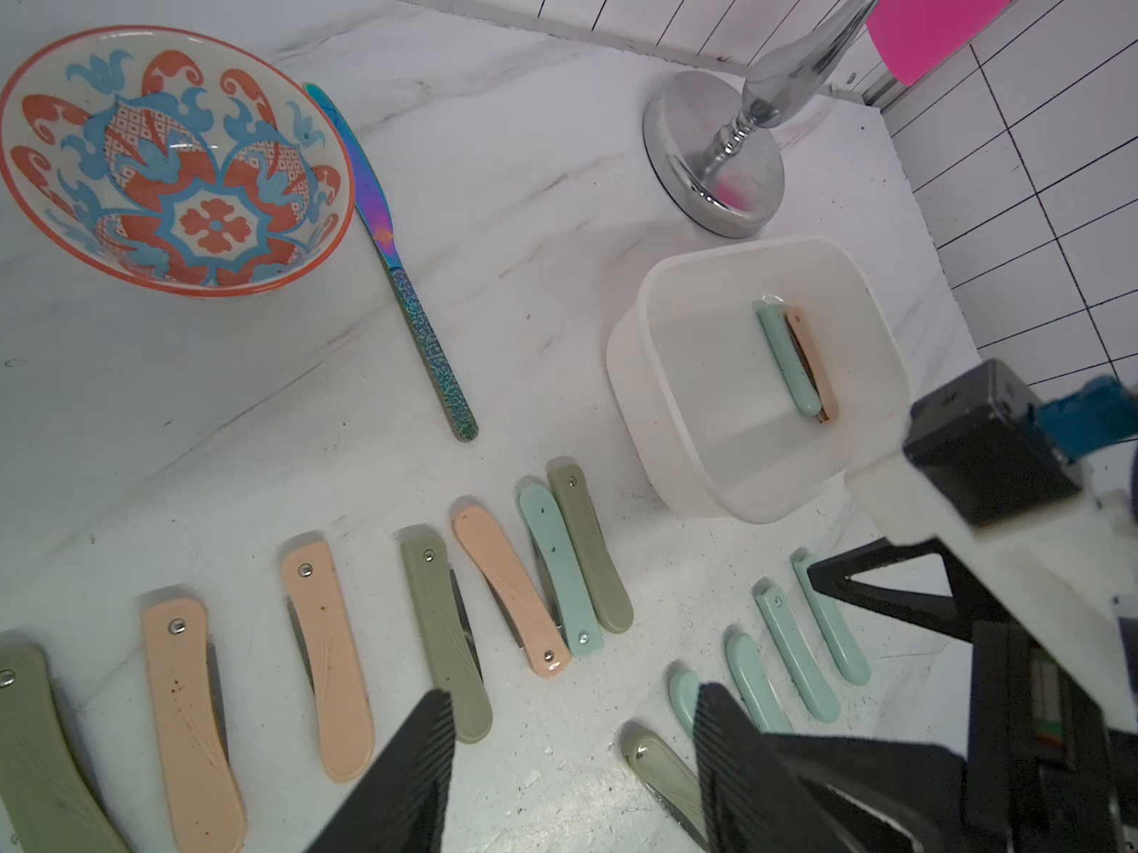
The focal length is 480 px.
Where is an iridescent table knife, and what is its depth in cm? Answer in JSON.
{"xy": [394, 253], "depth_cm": 28.7}
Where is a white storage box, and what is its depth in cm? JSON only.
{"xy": [678, 313], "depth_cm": 38.2}
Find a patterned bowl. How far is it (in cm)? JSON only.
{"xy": [172, 160], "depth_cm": 23.8}
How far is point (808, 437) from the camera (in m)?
0.411
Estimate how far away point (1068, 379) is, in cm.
55.4
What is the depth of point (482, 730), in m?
0.240
